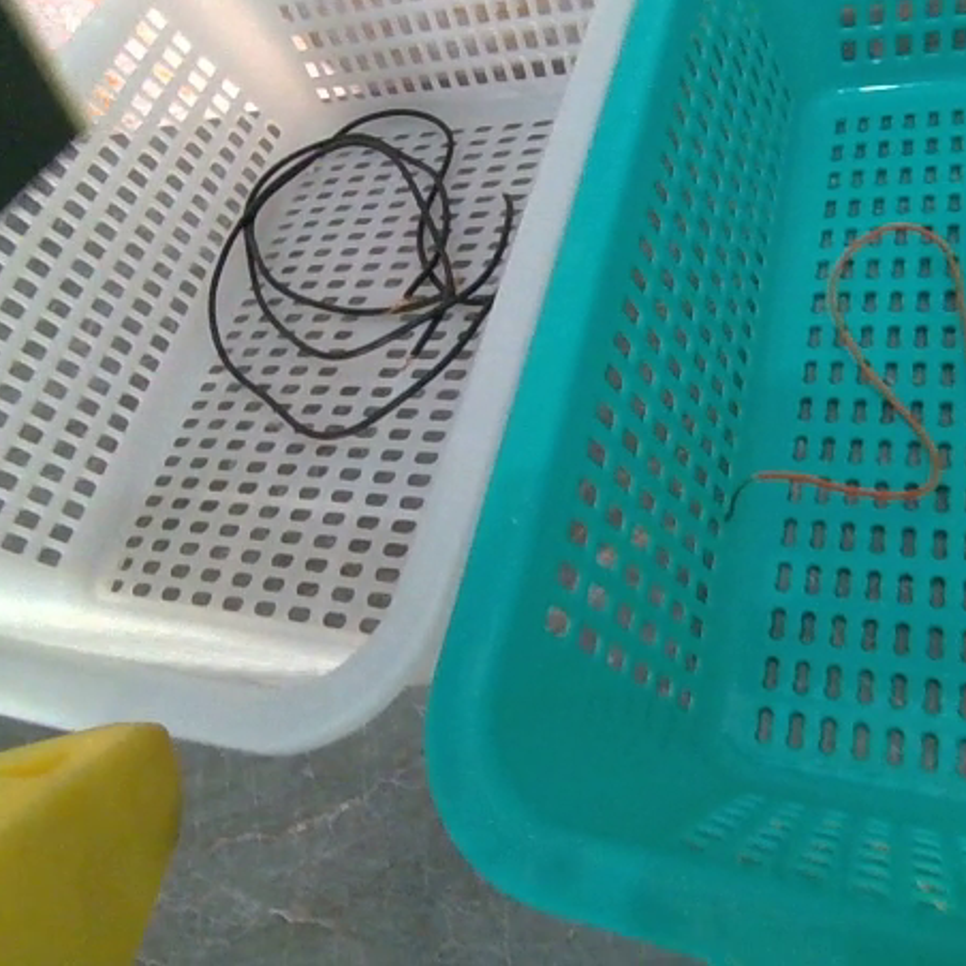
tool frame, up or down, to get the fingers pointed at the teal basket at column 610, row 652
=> down
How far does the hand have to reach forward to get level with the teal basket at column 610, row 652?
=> approximately 3.6 in
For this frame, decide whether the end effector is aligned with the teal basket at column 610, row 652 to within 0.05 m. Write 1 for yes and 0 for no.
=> 0
